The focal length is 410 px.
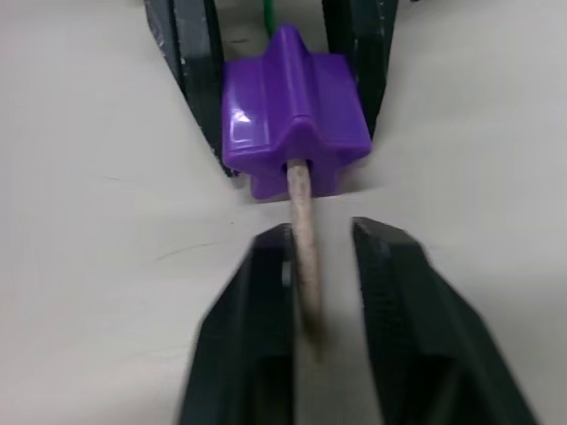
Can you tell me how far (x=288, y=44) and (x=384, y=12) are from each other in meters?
0.025

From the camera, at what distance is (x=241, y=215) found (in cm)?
10.8

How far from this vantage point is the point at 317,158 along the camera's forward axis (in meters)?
0.099

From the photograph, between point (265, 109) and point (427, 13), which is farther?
point (427, 13)

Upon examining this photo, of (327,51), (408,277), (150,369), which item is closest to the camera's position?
(408,277)

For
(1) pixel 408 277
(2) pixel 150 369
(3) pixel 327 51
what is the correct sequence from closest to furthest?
(1) pixel 408 277 → (2) pixel 150 369 → (3) pixel 327 51

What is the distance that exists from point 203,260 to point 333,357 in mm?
39

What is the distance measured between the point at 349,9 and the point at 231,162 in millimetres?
48

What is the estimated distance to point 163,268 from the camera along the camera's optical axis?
0.102 m

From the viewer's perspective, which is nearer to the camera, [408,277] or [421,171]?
[408,277]

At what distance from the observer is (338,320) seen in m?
0.092

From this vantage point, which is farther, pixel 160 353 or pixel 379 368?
pixel 160 353

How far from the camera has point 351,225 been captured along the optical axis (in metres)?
0.103

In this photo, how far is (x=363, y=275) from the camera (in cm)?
8.8

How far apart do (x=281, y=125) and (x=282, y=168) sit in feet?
0.042

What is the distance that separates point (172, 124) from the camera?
0.385 feet

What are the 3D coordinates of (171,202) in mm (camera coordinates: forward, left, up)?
(109, 30, 3)

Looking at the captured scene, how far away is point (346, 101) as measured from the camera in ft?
0.329

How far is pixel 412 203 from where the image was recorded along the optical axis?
0.106 m

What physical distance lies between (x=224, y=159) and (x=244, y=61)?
0.027 meters

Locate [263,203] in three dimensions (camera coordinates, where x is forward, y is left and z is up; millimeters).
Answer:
(109, 5, 2)

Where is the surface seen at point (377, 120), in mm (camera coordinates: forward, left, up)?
(116, -27, 26)
